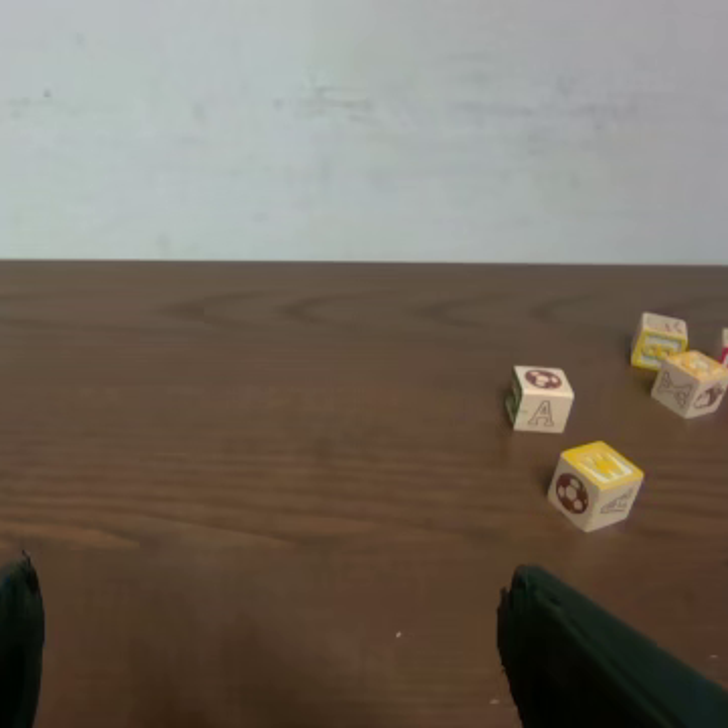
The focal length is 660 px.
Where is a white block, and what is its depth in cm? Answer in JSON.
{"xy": [542, 397], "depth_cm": 39.1}
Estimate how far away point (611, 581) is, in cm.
30.8
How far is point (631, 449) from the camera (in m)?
0.393
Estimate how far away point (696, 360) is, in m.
0.423
